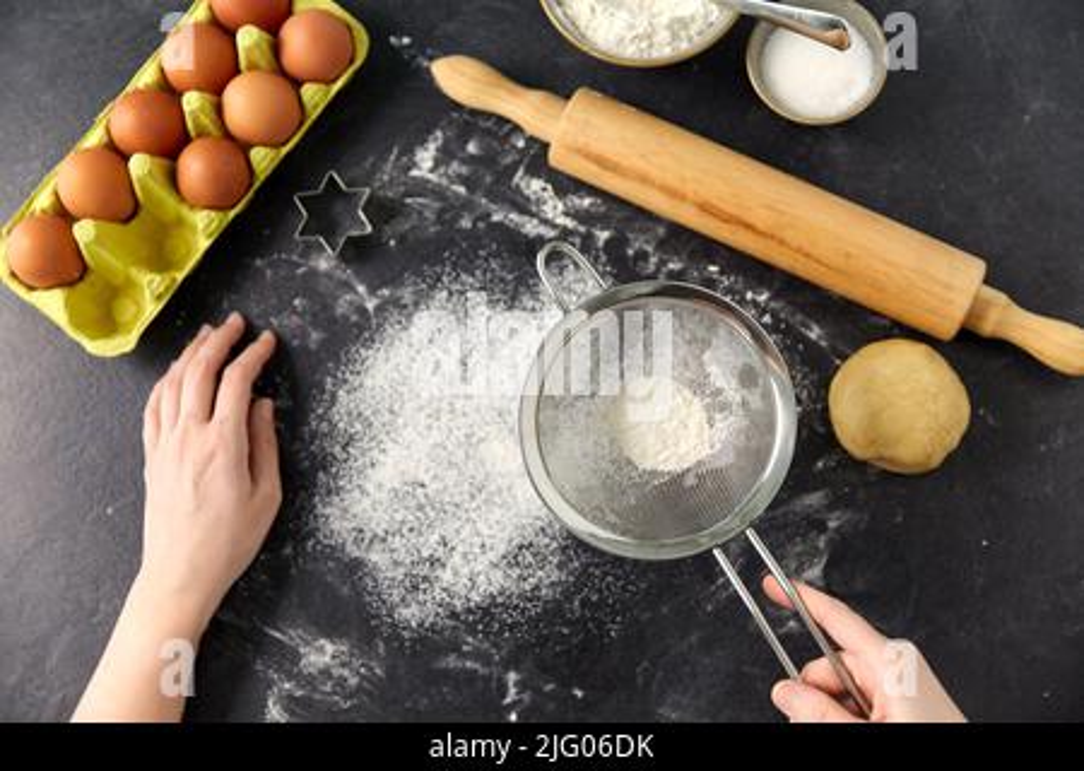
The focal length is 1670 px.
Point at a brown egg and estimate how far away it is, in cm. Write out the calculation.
Position in the image: (261, 109)
Edges: (222, 95), (299, 124)
Apparent span = √((299 − 222)² + (124 − 95)²) = 82 px
Physical span ≈ 4.4 cm
Depth = focal length × physical span ÷ apparent span = 1670 × 4.4 ÷ 82 = 89.6 cm
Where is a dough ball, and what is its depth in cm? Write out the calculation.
Position in the image: (899, 405)
Edges: (837, 377), (962, 437)
Apparent span = √((962 − 837)² + (437 − 377)²) = 139 px
Physical span ≈ 7.4 cm
Depth = focal length × physical span ÷ apparent span = 1670 × 7.4 ÷ 139 = 88.9 cm
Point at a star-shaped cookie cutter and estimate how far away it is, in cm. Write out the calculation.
Position in the image: (326, 193)
Edges: (311, 239), (355, 189)
Apparent span = √((355 − 311)² + (239 − 189)²) = 67 px
Physical span ≈ 3.7 cm
Depth = focal length × physical span ÷ apparent span = 1670 × 3.7 ÷ 67 = 92.2 cm
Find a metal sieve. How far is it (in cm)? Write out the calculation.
Position in the image: (670, 471)
Edges: (550, 244), (868, 711)
Apparent span = √((868 − 550)² + (711 − 244)²) = 565 px
Physical span ≈ 29.9 cm
Depth = focal length × physical span ÷ apparent span = 1670 × 29.9 ÷ 565 = 88.4 cm
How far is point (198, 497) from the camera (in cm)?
91.5
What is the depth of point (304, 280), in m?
0.945
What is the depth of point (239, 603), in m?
0.931
